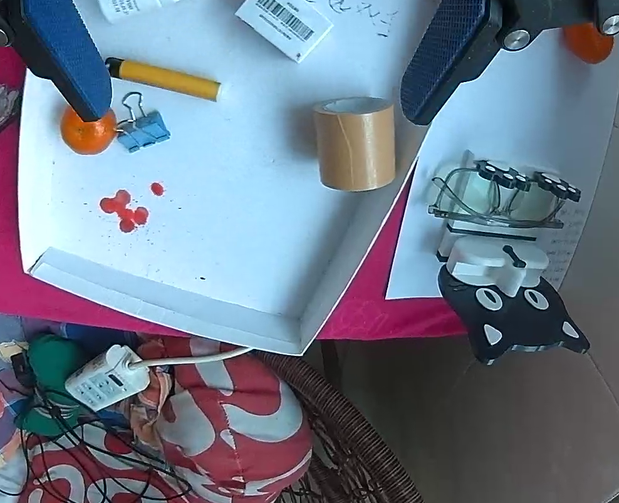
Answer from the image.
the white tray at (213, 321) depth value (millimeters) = 316
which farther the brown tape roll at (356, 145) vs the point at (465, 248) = point at (465, 248)
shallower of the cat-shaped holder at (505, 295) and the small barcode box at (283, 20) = small barcode box
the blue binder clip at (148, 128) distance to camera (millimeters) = 232
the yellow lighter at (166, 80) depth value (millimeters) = 213
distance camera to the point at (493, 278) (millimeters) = 288
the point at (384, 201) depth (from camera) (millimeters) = 257
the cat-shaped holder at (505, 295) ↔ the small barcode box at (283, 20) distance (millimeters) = 253
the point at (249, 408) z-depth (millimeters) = 347
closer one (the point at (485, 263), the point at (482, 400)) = point at (485, 263)
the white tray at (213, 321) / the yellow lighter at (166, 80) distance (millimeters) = 196
